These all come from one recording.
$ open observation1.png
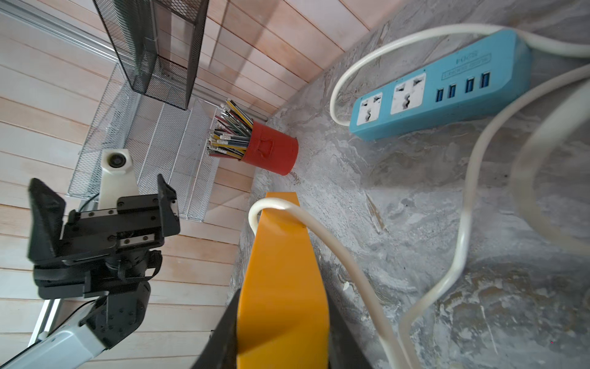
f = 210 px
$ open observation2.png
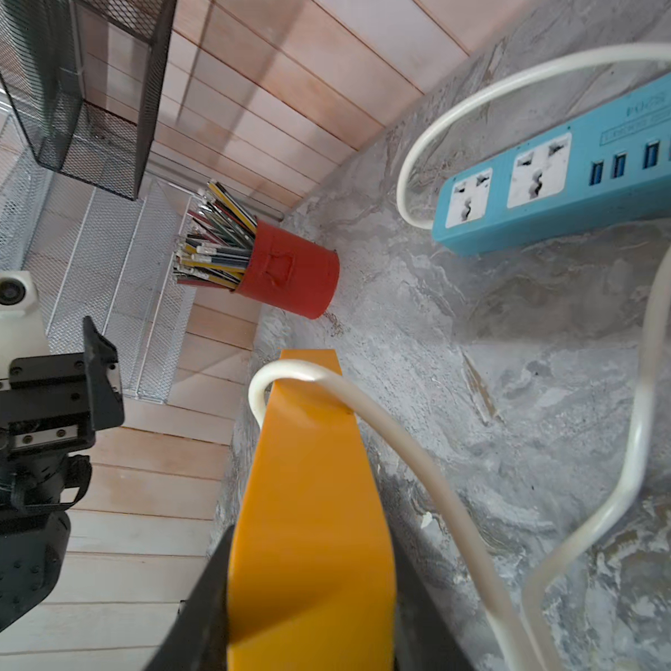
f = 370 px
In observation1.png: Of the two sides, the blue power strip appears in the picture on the right.
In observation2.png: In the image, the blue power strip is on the right.
